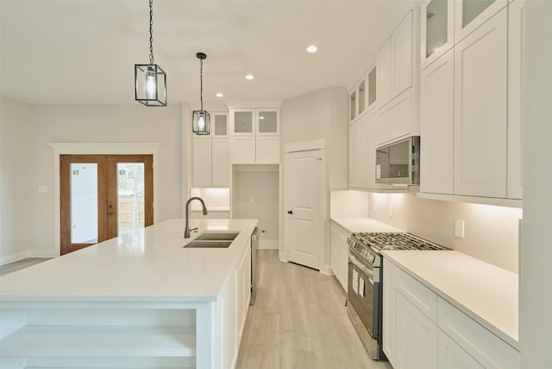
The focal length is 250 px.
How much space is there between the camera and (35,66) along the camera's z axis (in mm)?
3410

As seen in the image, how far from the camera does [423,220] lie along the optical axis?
8.17 feet

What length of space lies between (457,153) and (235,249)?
166 cm

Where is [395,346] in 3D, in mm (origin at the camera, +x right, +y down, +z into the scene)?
(857, 1157, 1813)

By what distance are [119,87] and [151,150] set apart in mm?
1266

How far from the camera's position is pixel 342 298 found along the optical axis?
10.5 ft

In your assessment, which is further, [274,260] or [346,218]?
[274,260]

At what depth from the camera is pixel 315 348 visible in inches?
88.6

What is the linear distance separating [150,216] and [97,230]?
1.09 metres

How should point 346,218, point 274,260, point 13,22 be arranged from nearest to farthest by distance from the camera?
point 13,22 → point 346,218 → point 274,260

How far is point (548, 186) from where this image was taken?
487 mm

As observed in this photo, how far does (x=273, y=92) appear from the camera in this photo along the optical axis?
173 inches

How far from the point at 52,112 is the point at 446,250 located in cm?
679

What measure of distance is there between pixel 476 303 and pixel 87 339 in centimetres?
188

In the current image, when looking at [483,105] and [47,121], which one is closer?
[483,105]

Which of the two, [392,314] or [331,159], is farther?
[331,159]

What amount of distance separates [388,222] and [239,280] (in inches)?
85.2

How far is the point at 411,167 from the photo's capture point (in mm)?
2047

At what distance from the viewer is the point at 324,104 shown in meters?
4.12

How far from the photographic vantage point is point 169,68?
3.48 m

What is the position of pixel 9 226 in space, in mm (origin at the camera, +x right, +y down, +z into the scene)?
(-4909, 780, 4664)

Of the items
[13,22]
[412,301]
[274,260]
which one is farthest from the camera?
[274,260]

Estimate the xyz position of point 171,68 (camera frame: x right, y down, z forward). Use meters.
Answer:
(-1.44, -1.59, 3.48)
